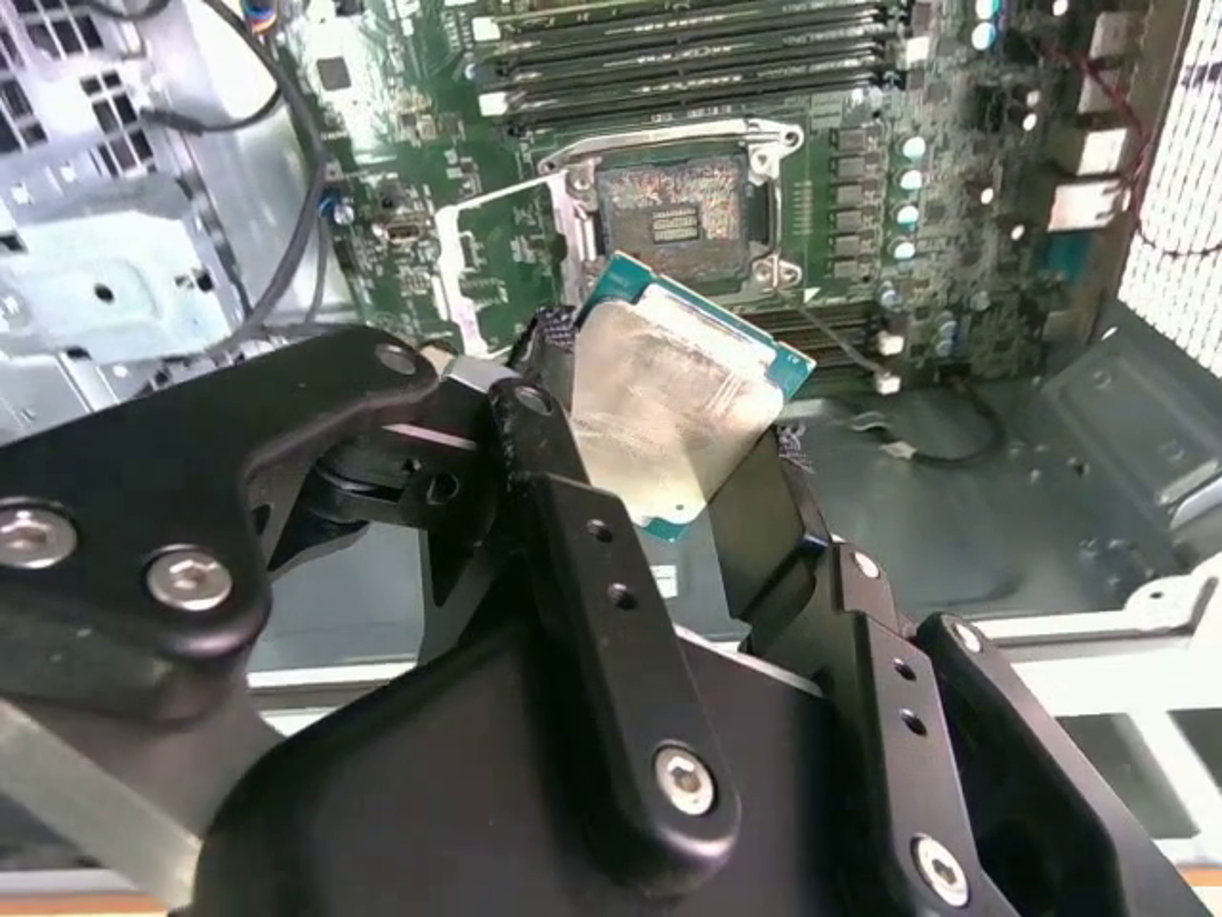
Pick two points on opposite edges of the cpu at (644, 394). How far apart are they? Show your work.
True size ≈ 4.0 cm
Opposite edges: (574, 354), (746, 453)
Size in the image = √((746 - 574)² + (453 - 354)²) = 198 px
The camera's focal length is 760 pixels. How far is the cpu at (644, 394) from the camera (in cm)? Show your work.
Depth = focal length × true size / size in the image = 760 × 4.0 / 198 = 15.4 cm
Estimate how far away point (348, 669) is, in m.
0.248
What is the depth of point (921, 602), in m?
0.247
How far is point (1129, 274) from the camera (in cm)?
27.4
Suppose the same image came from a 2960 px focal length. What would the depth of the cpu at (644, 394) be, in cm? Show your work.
Depth = focal length × true size / size in the image = 2960 × 4.0 / 198 = 59.8 cm
